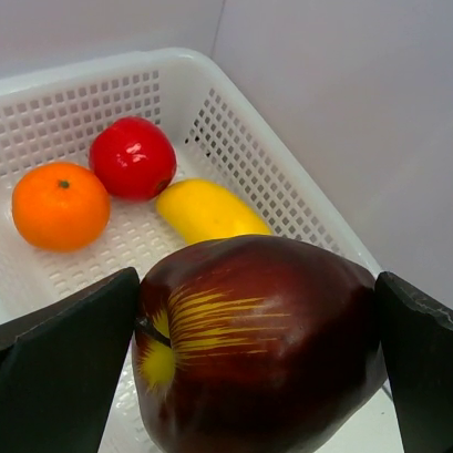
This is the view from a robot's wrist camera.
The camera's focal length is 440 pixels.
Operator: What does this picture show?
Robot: Your gripper is holding a dark red apple with yellow streaks in front of a white basket with other fruit in it.
Operator: Is the basket at (251, 173) less than 4.6 inches from the gripper's fingertips?
Robot: no
Operator: Robot, how far are your fingertips from the apple at (263, 328), in inches? Tell me briefly.
Robot: About 1.6 inches.
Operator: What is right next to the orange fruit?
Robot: A shiny round red fruit is right next to the orange fruit.
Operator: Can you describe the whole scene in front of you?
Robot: A white plastic basket with a grid of small holes sits against a plain pale background, holding an orange fruit, a shiny red one and a smooth yellow one. Close to the camera, your two dark gripper fingers hold a glossy dark red apple with yellow streaks around its stem.
